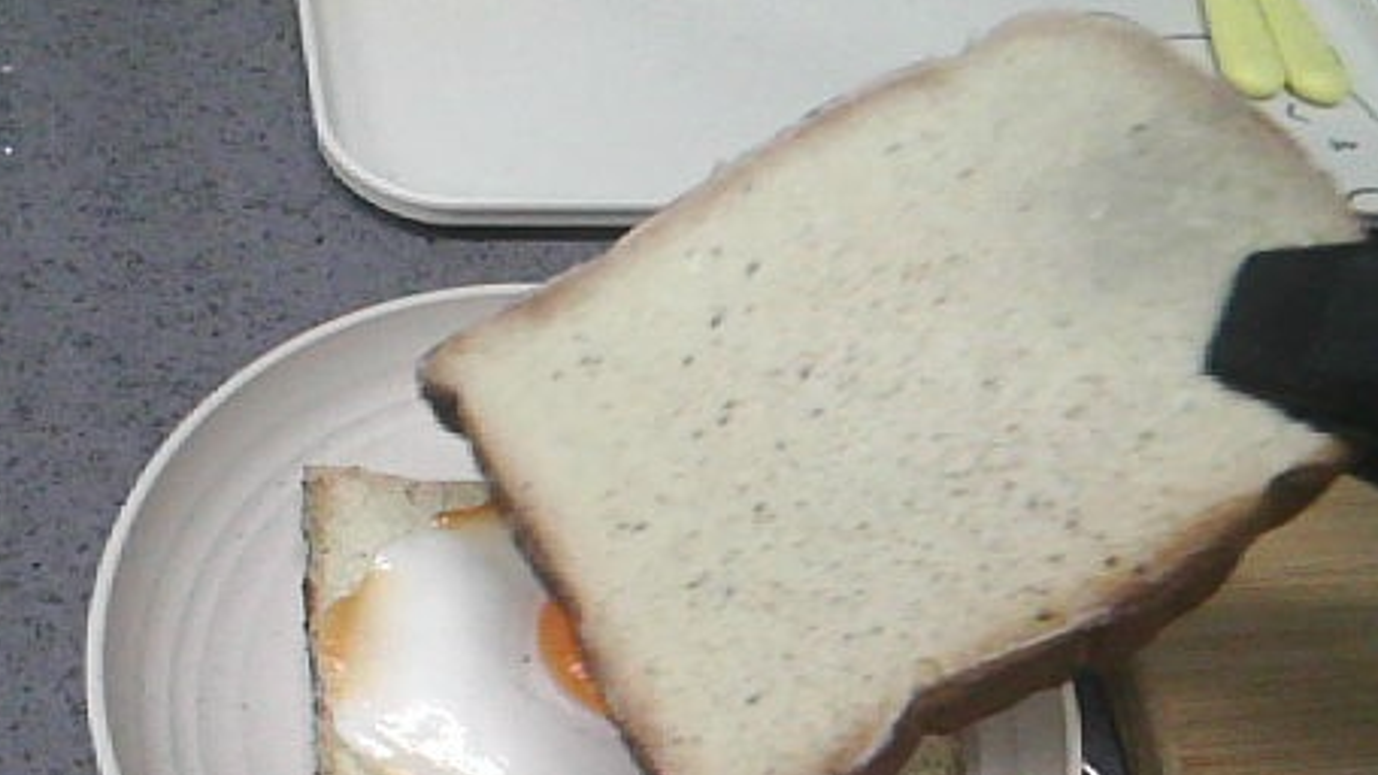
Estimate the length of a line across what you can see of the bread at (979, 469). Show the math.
Real span: about 9.8 cm
Opposite edges: (775, 139), (1098, 662)
Apparent span = sqrt((1098 - 775)^2 + (662 - 139)^2) = 615 px
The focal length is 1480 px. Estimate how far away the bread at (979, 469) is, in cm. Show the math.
Distance from the camera = focal length * real span / apparent span = 1480 * 9.8 / 615 = 23.6 cm
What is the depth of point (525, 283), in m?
0.39
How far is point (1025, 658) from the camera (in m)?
0.21
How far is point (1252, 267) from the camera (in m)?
0.23
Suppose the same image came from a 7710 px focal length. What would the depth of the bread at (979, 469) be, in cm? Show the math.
Distance from the camera = focal length * real span / apparent span = 7710 * 9.8 / 615 = 122.9 cm
